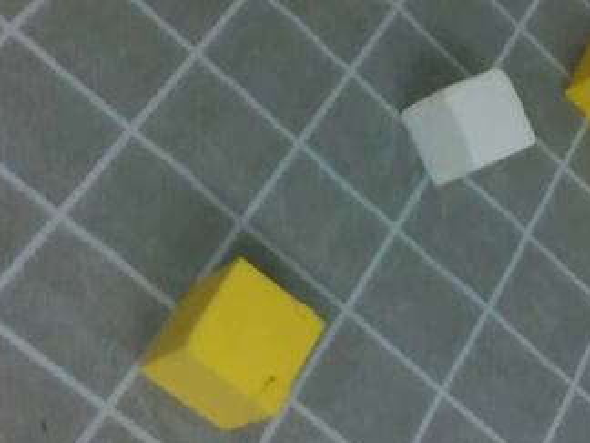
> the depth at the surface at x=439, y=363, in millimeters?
Maybe 403 millimeters.
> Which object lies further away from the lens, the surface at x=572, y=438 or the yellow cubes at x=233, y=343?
The surface at x=572, y=438.
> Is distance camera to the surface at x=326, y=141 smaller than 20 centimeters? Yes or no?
no
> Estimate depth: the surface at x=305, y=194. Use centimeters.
Looks like 39.4 centimeters.
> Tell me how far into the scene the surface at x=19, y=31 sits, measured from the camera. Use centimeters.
It's roughly 35.9 centimeters from the lens.
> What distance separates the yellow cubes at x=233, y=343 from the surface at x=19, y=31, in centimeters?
It's about 12.3 centimeters.
